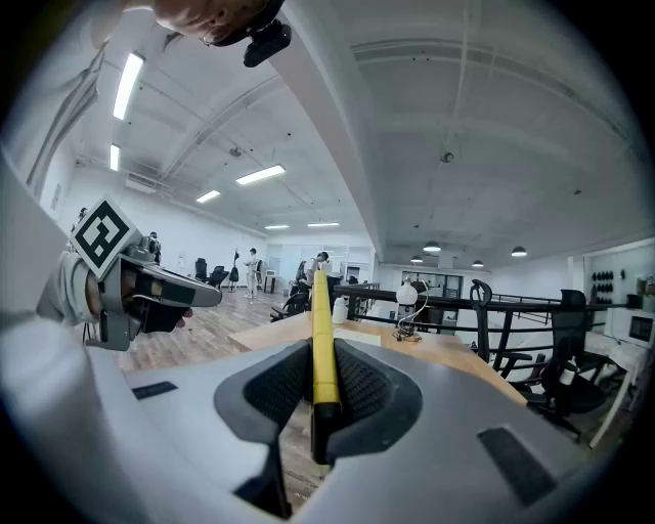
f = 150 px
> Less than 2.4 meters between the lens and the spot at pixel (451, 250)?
No.
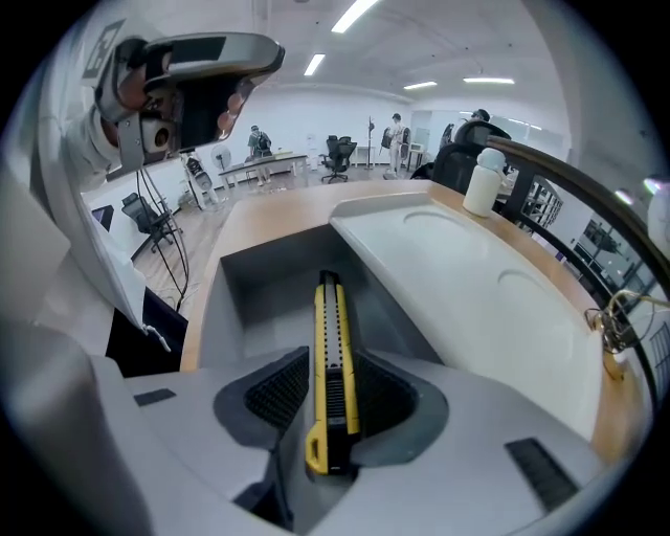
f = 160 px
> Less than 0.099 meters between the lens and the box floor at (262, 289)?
No.
